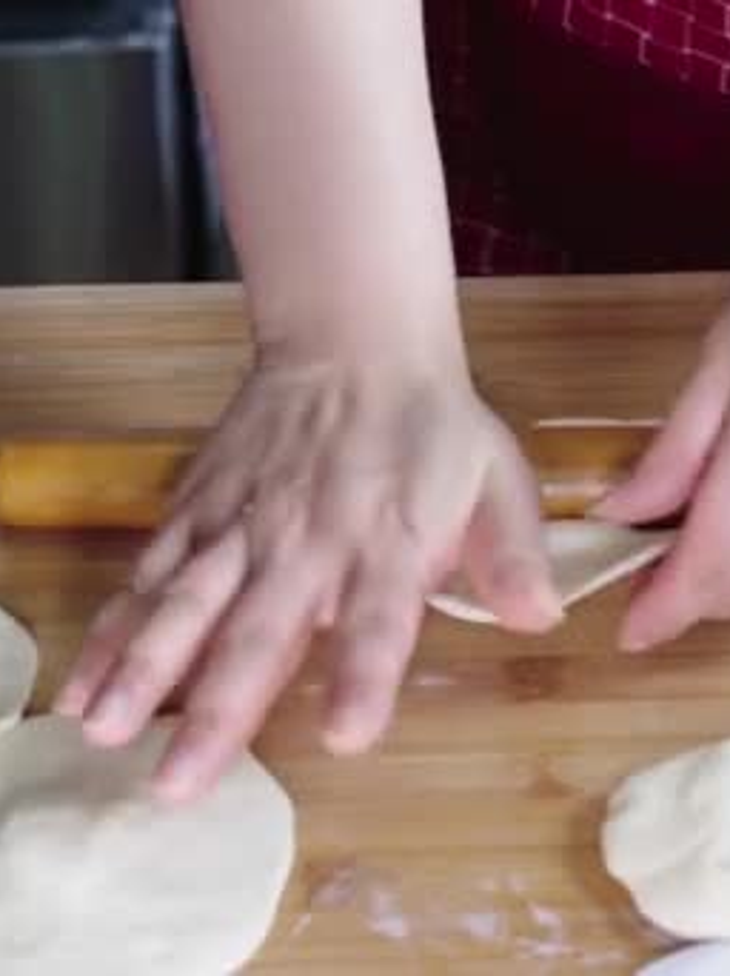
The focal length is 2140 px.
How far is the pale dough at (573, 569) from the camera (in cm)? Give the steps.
Edges: (428, 604), (676, 532)
True size ~ 11.2 cm
Size in the image = sqrt((676 - 428)**2 + (604 - 532)**2) = 258 px
Distance from the camera = focal length * true size / size in the image = 2140 * 11.2 / 258 = 92.9 cm
